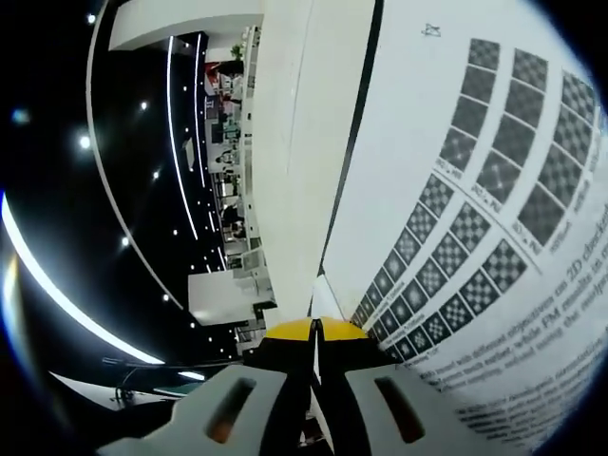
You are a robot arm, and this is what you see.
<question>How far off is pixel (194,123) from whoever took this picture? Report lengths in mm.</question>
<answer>4694</answer>
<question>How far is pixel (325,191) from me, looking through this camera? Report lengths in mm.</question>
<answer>132</answer>
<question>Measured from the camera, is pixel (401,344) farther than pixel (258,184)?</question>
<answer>No.</answer>
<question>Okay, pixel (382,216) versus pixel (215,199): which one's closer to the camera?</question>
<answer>pixel (382,216)</answer>
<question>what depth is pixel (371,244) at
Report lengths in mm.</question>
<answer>76</answer>
